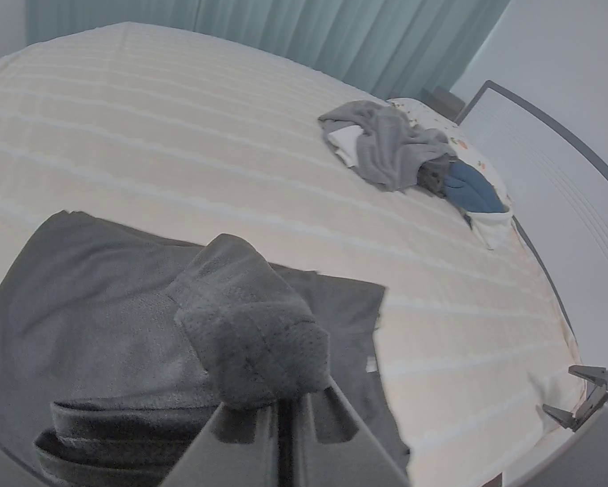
### What's the distance to pixel (317, 273) from the camera position, in cm?
The camera is separated from pixel (317, 273) by 22.4 cm.

### Judge whether pixel (307, 262) lies more than 10 cm away from the camera. True or false?
true

### Estimate the distance from the camera to pixel (265, 34). Measure in cm.
Seen from the camera, pixel (265, 34) lies at a depth of 103.8 cm.

### Which is closer: pixel (271, 41), pixel (169, 214)?
Between pixel (271, 41) and pixel (169, 214), the one closer to the camera is pixel (169, 214).

### How far back from the lens is pixel (437, 210), in cm?
The camera's distance to pixel (437, 210) comes out to 47.6 cm.

### Report the depth value at pixel (190, 197). Measure in cm.
The distance between the lens and pixel (190, 197) is 22.7 cm.

